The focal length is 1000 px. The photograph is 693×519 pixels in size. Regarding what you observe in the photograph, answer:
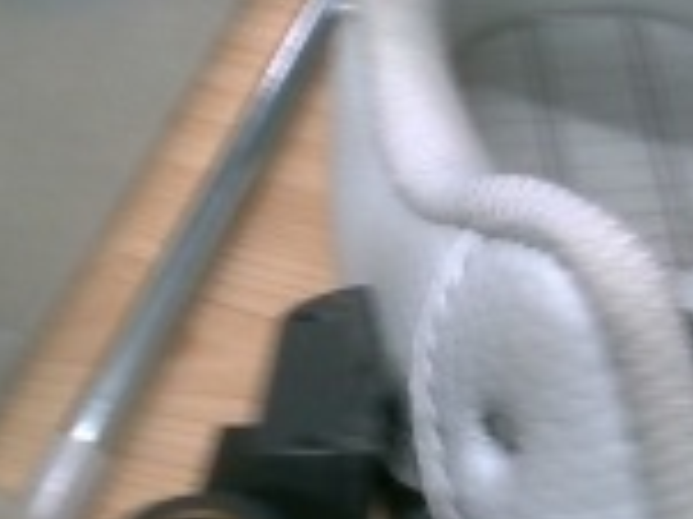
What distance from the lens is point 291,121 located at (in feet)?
0.755

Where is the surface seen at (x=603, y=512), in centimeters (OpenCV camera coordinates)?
(2.0, 1.9, 7.4)

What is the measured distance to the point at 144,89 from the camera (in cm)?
24.0

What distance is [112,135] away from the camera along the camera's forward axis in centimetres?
23.3

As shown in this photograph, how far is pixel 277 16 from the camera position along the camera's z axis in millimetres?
250

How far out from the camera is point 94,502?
0.607 feet

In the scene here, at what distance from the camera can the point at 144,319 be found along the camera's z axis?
20.4cm

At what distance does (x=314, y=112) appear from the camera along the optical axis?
0.758 ft

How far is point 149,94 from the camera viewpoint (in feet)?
0.783

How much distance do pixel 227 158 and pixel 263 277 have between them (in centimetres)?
3.3

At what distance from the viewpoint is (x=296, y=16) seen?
0.815ft

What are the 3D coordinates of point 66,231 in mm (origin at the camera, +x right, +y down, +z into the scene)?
(-60, -6, 219)

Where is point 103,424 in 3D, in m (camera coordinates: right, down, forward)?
(-0.046, 0.032, 0.191)

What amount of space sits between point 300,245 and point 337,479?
0.446 feet
